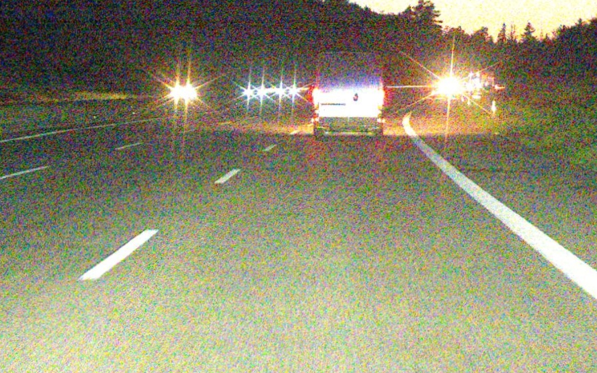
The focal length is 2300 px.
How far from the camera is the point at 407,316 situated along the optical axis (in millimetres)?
15076

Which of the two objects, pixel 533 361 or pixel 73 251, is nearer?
pixel 533 361

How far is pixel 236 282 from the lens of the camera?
56.9ft

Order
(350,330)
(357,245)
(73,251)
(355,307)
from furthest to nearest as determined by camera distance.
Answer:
1. (357,245)
2. (73,251)
3. (355,307)
4. (350,330)

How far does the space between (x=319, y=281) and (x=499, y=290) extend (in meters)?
1.39

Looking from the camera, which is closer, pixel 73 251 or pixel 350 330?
pixel 350 330

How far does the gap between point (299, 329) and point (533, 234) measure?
9578 millimetres

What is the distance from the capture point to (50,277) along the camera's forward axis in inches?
694

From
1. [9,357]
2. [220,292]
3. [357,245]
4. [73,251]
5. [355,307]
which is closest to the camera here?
[9,357]

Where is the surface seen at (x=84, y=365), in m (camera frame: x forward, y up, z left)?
(12.27, -0.94, 1.13)

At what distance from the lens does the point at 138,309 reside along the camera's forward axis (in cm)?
1520

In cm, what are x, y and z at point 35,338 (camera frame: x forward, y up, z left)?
(1362, -89, 155)

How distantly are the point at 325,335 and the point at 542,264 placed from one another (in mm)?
5809

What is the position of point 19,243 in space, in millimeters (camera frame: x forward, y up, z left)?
(21259, -519, 2563)

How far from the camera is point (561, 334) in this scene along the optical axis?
14.1 metres

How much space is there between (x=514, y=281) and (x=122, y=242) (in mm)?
4843

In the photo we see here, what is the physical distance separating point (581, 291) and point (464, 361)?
15.0ft

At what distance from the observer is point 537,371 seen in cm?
1228

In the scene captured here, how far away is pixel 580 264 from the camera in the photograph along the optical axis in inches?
774

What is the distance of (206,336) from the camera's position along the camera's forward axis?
45.2 feet

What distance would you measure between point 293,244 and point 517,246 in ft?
6.93

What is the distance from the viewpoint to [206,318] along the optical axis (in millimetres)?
14803

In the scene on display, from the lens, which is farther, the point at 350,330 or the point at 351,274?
the point at 351,274
